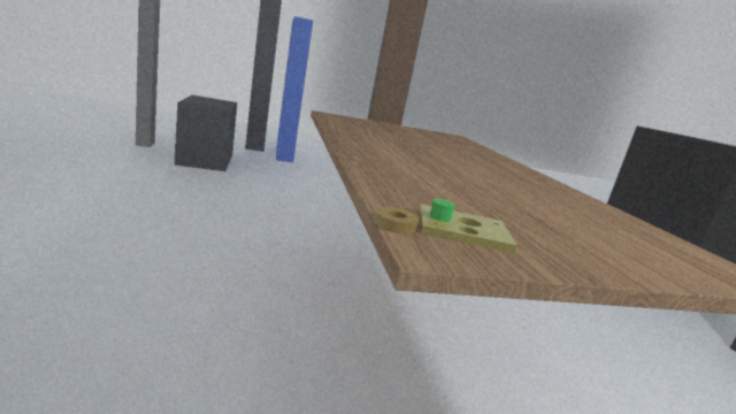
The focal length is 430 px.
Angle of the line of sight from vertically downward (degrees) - 72°
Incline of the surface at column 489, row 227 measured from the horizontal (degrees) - 0°
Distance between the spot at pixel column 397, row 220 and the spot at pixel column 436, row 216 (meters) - 0.085 m
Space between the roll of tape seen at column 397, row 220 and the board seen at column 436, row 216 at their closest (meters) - 0.008 m
